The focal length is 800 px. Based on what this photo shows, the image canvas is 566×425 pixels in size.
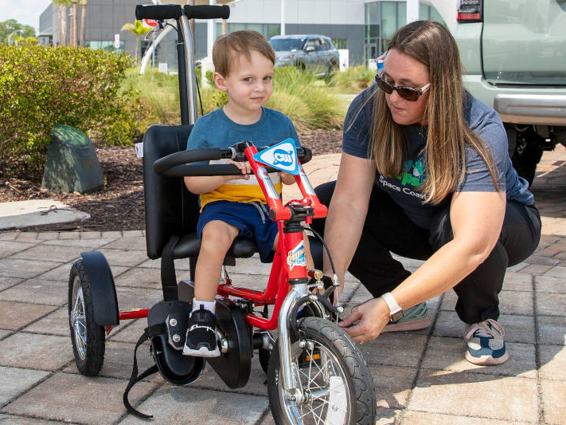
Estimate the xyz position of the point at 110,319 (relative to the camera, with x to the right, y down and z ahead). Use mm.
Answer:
(-645, 398, 2983)

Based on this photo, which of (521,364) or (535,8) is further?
(535,8)

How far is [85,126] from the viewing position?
25.4 feet

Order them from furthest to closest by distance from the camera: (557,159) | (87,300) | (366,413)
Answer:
(557,159) > (87,300) > (366,413)

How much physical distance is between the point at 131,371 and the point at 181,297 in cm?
35

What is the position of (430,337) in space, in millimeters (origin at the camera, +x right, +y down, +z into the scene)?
(654, 555, 3545)

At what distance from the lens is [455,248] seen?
2722 millimetres

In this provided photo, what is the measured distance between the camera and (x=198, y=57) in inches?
1821

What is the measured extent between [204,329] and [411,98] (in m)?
1.08

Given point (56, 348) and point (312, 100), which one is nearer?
point (56, 348)

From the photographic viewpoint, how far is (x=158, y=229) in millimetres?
3108

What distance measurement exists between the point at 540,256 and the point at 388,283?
68.7 inches

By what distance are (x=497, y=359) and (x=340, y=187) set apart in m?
0.93

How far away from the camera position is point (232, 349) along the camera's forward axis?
8.96 feet

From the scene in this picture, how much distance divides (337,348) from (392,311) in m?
0.43

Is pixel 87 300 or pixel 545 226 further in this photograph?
pixel 545 226

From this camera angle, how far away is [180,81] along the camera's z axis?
3.76 m

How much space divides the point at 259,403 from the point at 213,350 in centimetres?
27

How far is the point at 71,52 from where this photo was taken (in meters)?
7.70

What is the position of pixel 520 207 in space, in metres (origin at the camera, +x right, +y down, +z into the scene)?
(0.99, -0.02, 3.32)

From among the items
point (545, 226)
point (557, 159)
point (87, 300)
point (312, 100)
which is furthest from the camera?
point (312, 100)

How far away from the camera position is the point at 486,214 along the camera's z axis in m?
2.78

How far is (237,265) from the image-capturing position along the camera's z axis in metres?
4.75
